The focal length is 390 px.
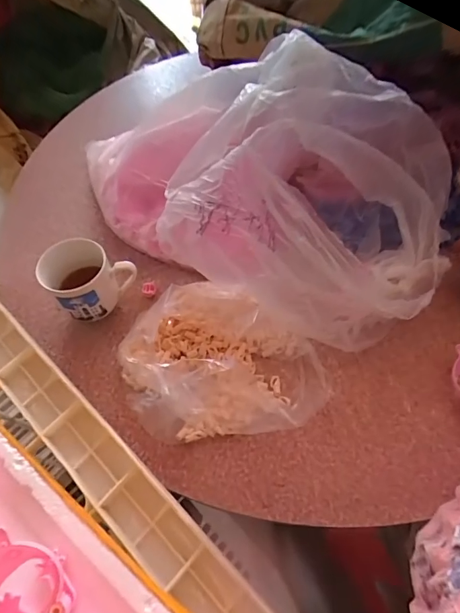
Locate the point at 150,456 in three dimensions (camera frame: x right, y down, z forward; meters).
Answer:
(-0.086, 0.164, 0.424)

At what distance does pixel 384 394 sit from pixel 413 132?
1.070 feet

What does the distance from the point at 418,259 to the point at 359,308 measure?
9.7cm

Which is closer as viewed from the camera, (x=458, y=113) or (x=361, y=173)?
(x=361, y=173)

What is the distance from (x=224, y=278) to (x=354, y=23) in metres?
0.40

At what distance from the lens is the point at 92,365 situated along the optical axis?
48.3 cm

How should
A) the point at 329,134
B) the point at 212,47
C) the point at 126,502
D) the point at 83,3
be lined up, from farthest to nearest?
the point at 83,3 → the point at 212,47 → the point at 329,134 → the point at 126,502

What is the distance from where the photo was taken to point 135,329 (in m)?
0.45

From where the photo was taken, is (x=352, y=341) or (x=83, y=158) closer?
(x=352, y=341)

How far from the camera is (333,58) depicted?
0.47 metres

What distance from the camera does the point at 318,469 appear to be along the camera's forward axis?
41.3 cm

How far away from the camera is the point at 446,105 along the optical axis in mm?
635

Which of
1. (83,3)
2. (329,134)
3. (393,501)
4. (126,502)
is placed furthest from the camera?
(83,3)

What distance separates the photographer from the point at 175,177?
47.9cm

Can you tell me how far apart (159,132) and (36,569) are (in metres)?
0.48

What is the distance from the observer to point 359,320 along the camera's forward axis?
478 millimetres

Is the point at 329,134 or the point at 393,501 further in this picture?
the point at 329,134

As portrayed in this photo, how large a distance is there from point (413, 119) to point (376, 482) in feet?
1.40

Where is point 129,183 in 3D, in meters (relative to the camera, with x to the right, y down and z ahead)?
(-0.140, -0.171, 0.536)

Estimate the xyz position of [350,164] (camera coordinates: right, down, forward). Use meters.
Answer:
(0.154, -0.182, 0.491)

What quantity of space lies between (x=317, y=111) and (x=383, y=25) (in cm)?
19.9

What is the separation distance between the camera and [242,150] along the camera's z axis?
1.363 ft

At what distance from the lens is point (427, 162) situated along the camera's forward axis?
484 millimetres
